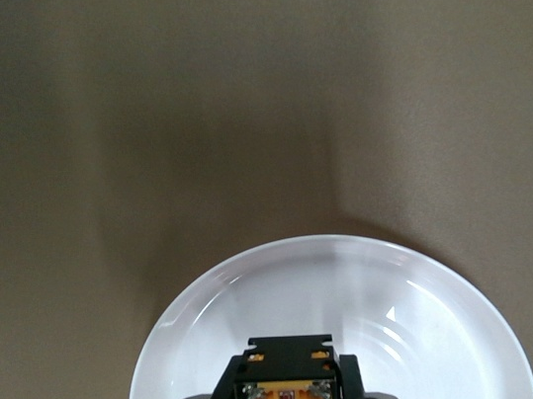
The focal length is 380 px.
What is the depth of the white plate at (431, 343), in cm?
16.7
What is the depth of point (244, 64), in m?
0.17
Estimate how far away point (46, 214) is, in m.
0.18
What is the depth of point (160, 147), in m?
0.17
